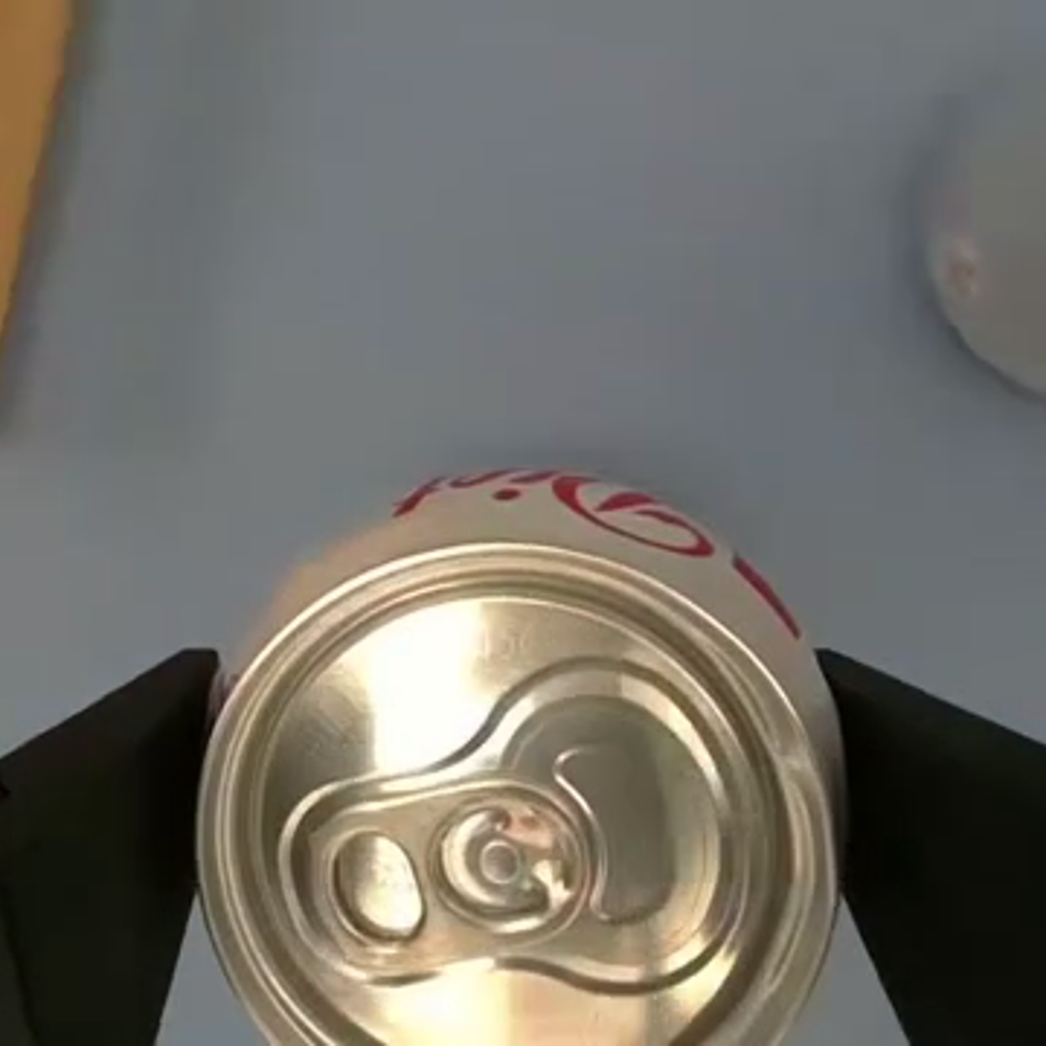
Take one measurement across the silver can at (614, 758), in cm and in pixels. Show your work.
True size ≈ 5.8 cm
Endpoints: (207, 758), (844, 758)
Size in pixels = 844 − 207 = 637 px
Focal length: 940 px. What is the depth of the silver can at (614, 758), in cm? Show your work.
Depth = focal length × true size ÷ size in pixels = 940 × 5.8 ÷ 637 = 8.6 cm
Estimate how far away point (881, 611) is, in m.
0.181
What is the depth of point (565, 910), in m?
0.084
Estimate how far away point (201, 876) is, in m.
0.087
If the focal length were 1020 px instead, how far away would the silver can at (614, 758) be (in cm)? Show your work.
Depth = focal length × true size ÷ size in pixels = 1020 × 5.8 ÷ 637 = 9.3 cm
